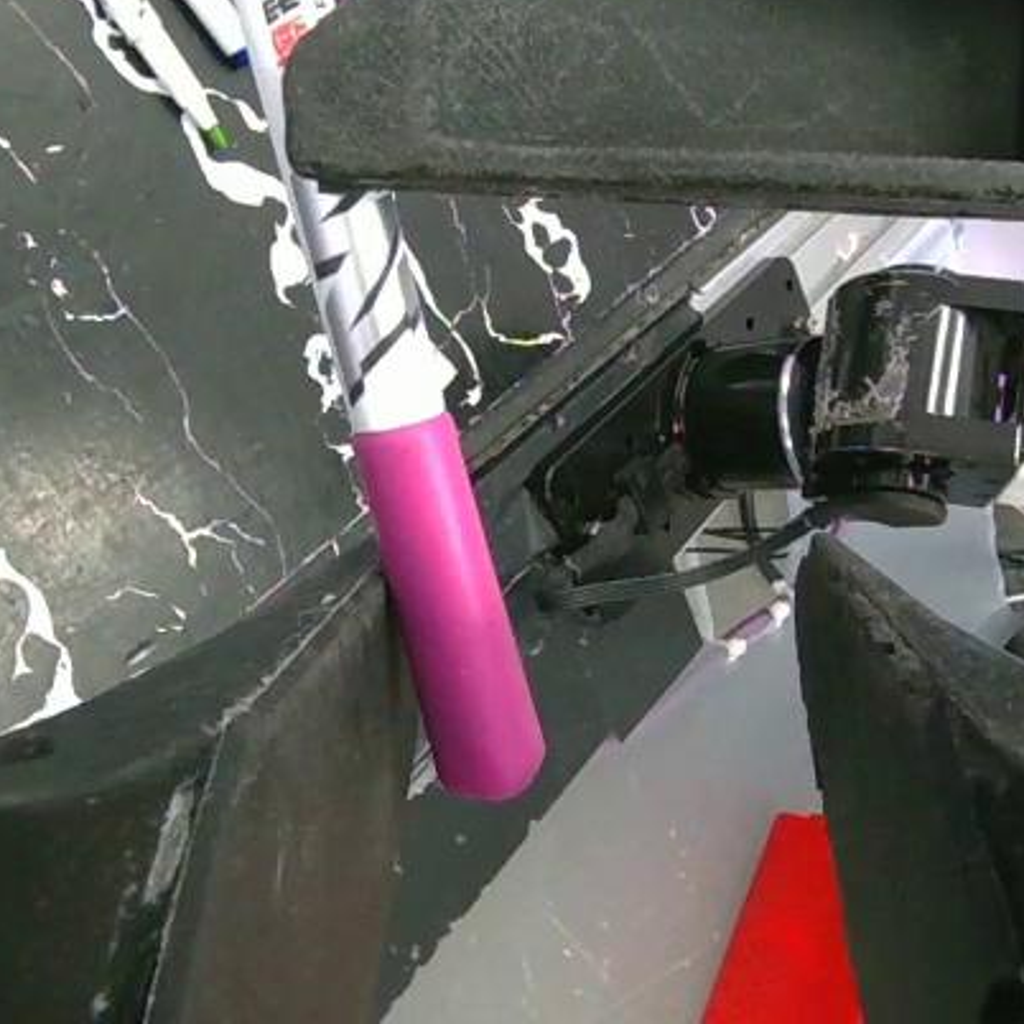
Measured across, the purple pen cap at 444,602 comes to 12 mm.
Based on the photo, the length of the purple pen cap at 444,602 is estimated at 44 mm.
